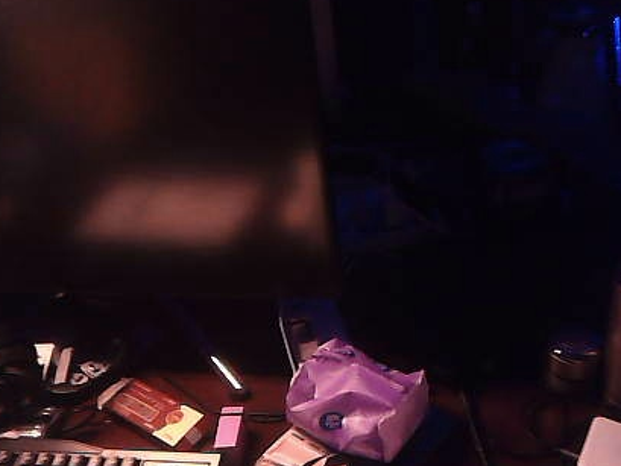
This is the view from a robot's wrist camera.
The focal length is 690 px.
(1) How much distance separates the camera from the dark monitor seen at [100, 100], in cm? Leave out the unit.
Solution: 72.3
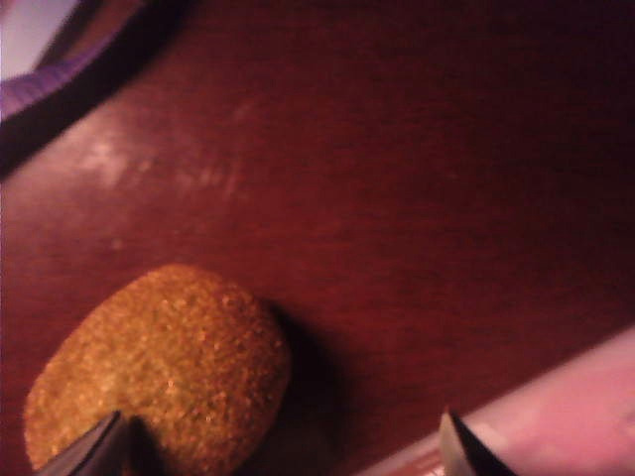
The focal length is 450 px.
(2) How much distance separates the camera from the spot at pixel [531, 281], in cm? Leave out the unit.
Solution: 17.8
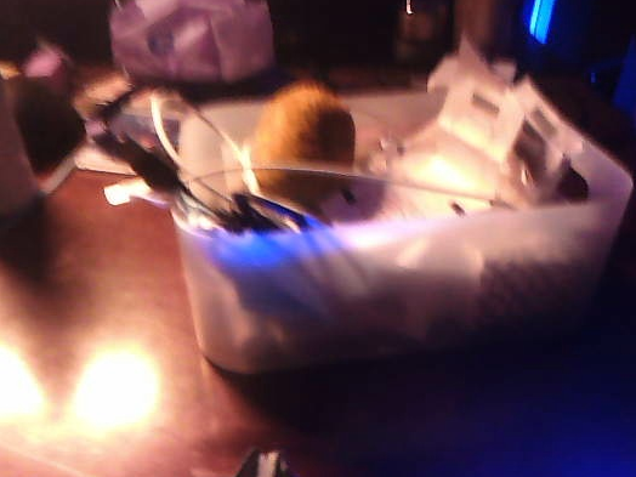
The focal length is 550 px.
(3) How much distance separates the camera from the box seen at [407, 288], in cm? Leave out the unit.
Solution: 25.9
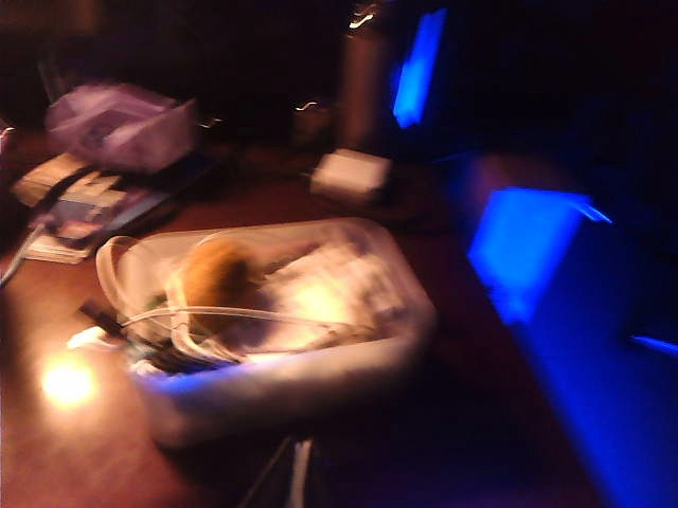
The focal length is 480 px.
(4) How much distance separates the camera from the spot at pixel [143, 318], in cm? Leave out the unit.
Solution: 33.4
